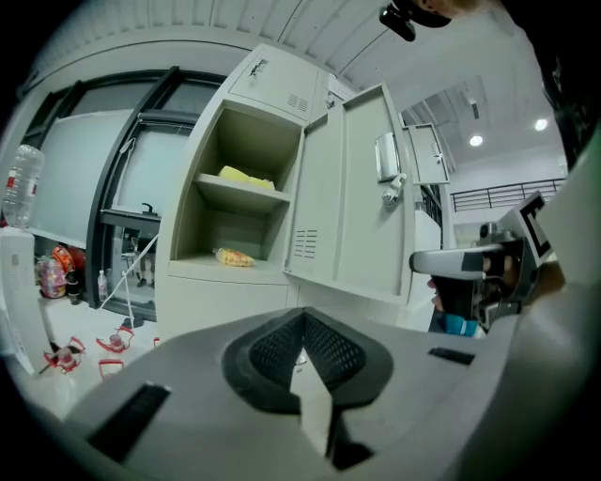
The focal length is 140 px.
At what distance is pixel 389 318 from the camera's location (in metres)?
0.544

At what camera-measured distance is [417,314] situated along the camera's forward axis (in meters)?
0.561

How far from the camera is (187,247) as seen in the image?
31.9 cm

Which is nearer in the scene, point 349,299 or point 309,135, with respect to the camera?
point 309,135

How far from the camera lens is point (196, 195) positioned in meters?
0.343

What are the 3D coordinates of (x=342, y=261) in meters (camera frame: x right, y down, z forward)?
(0.074, 0.042, 0.248)

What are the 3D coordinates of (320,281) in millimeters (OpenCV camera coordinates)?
(37, 81, 259)

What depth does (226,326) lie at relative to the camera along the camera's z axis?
7.2cm

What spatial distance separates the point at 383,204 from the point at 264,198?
0.309 meters

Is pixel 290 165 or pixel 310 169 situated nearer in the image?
pixel 310 169

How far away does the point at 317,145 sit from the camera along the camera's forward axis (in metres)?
0.328

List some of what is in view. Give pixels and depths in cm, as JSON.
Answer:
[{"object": "door", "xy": [362, 197], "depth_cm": 23.0}, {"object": "open locker", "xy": [245, 197], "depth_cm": 39.6}]

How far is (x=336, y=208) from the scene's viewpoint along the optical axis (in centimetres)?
26.0

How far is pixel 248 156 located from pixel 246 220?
11.72 inches

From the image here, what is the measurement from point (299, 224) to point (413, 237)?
0.785 ft

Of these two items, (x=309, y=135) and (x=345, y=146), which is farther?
(x=309, y=135)

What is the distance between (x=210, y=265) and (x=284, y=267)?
0.160 metres

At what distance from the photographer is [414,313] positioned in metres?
0.541
